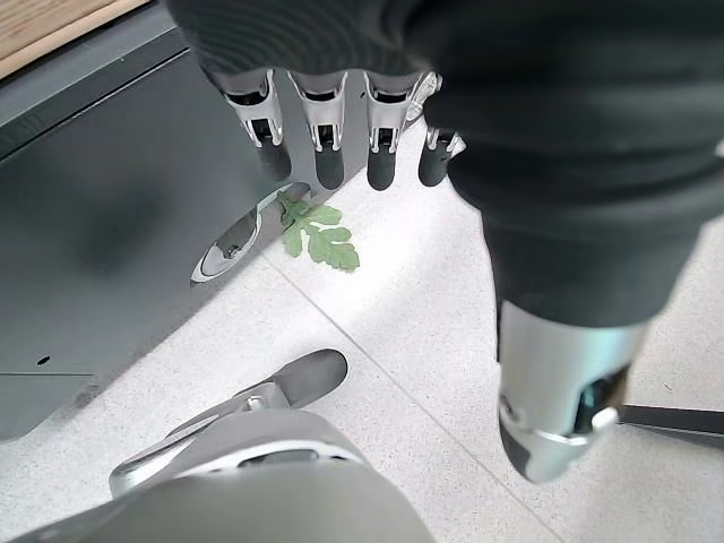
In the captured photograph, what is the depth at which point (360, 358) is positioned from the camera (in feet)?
1.921

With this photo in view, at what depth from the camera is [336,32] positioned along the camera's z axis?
0.064m

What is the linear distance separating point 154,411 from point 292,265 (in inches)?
11.95

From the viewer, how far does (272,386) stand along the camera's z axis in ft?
1.202

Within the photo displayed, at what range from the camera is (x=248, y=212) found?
0.450m

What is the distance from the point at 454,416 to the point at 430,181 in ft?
1.591

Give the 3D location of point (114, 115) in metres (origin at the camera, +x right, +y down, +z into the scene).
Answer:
(-0.147, -0.102, 0.205)

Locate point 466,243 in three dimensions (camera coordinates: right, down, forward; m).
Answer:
(0.191, -0.095, 0.700)

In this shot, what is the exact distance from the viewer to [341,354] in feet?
1.866

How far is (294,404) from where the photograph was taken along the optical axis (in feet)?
1.713

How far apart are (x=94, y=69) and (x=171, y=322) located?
1.491 ft

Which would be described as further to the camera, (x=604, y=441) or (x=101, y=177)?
(x=604, y=441)

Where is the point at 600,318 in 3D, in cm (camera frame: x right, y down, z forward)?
(4.1, 0.5, 6.3)

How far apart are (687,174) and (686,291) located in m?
0.927

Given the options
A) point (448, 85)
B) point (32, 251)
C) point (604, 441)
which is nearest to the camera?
point (448, 85)

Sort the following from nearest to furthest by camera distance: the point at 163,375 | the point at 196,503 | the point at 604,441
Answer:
the point at 196,503
the point at 163,375
the point at 604,441

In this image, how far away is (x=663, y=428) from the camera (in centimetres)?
55.4

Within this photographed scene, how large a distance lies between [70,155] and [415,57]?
0.751ft

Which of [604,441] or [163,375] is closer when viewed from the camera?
[163,375]

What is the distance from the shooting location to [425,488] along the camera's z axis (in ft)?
1.745

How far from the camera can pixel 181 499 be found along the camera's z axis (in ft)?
0.386

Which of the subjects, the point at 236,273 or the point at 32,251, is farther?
the point at 236,273

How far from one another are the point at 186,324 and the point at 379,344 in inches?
12.35
